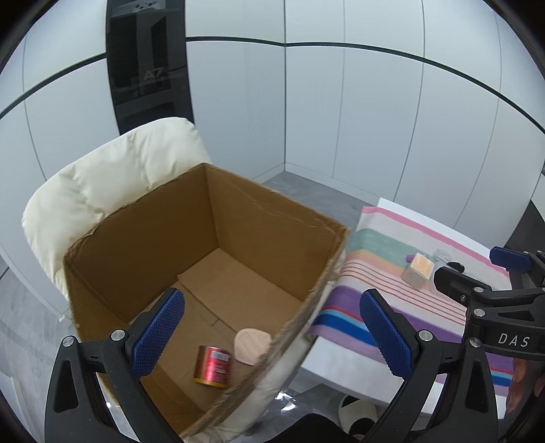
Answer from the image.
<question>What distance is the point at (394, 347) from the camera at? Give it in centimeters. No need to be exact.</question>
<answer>7 centimetres</answer>
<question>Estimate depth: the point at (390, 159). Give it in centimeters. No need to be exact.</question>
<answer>106 centimetres</answer>
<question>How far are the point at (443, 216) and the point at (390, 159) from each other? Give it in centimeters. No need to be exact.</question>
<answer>49 centimetres</answer>
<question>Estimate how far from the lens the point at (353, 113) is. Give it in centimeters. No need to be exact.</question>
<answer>105 centimetres</answer>
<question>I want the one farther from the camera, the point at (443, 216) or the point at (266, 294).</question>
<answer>the point at (443, 216)</answer>
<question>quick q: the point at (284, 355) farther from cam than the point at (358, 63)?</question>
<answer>no</answer>
